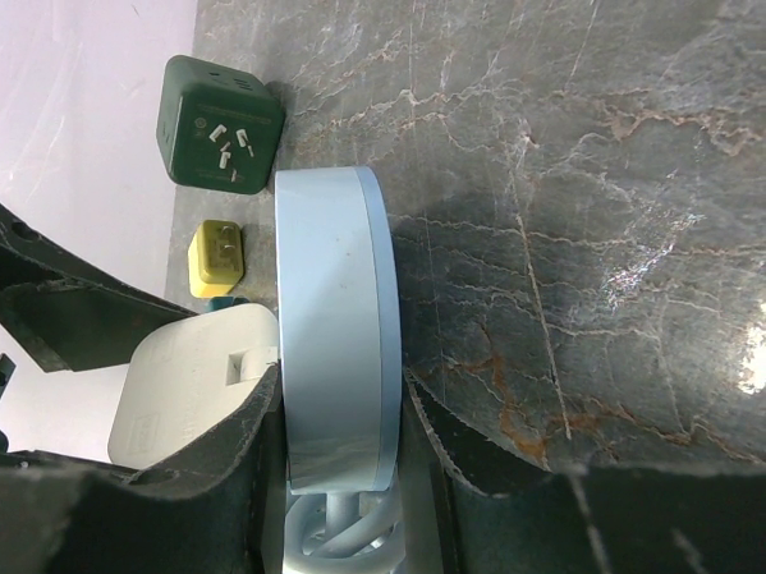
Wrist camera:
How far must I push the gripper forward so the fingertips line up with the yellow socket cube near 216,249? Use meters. 0.158
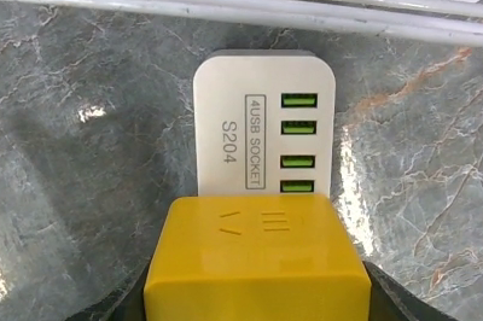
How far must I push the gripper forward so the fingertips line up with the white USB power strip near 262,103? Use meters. 0.052
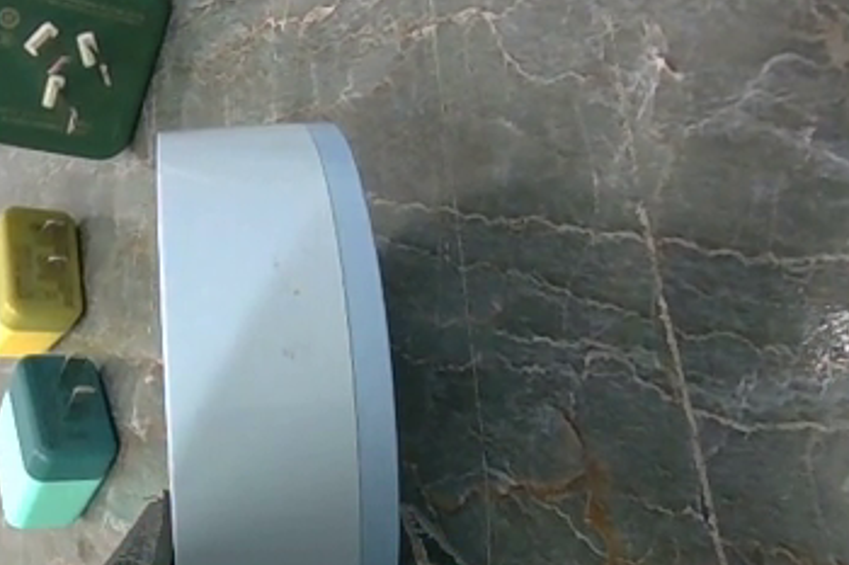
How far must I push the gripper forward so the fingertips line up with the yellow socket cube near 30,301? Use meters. 0.147
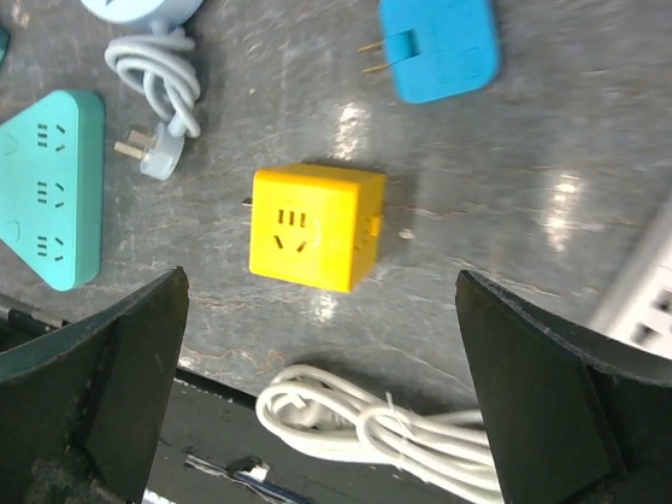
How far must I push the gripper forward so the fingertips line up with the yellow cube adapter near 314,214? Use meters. 0.077
